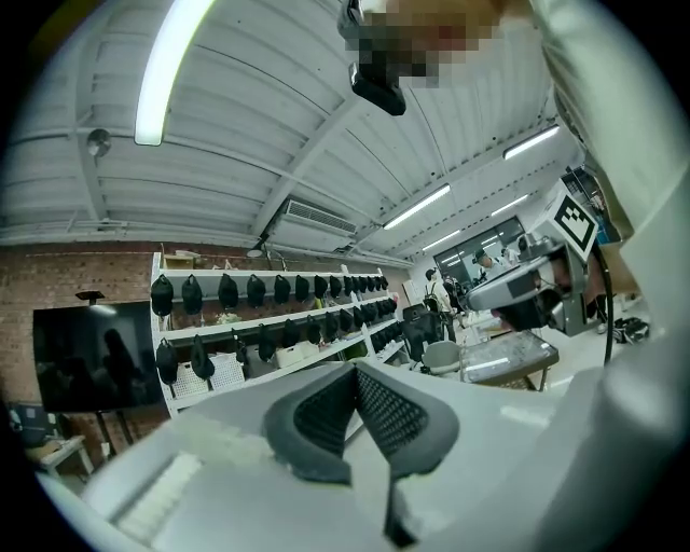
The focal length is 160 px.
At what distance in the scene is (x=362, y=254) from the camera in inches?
128.39

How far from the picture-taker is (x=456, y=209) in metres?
3.022

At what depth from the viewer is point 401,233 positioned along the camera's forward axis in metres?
3.483

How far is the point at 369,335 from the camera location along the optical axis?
6.352ft

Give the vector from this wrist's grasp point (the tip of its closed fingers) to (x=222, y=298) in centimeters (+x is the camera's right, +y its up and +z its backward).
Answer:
(-85.8, -6.6, -84.4)

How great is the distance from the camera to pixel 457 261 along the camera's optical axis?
170.84 inches

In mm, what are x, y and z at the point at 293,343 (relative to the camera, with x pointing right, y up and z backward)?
(-436, -517, -1256)

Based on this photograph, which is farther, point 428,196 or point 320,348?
point 428,196

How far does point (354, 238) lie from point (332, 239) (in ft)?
2.208

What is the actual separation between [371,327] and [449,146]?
2.593m

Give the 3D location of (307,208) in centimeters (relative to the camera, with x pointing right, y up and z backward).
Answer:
(-45.5, 84.4, -177.8)

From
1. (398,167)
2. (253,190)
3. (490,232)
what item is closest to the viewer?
(253,190)

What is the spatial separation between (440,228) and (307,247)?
121.83 inches

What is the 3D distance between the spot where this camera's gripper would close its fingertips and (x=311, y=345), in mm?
1503

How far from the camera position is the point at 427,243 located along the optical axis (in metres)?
3.997

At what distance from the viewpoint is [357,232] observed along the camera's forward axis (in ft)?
9.726

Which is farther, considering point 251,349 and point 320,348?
point 320,348

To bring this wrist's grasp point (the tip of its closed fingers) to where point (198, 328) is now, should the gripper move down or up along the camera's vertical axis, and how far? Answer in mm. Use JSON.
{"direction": "down", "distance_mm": 251}

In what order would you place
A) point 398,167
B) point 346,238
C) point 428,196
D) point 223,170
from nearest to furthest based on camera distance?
point 223,170, point 398,167, point 428,196, point 346,238

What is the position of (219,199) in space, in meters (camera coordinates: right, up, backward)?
(-1.404, 0.893, -1.414)

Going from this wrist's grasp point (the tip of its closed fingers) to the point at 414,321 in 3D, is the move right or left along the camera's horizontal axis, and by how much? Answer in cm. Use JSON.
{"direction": "right", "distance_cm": 86.1}

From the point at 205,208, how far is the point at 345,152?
1.673 meters

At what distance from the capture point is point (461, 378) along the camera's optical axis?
785 millimetres

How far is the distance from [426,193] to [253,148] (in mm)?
2313

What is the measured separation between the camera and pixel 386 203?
240.8cm

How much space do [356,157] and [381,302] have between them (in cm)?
190.6

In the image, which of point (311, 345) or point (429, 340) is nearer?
point (311, 345)
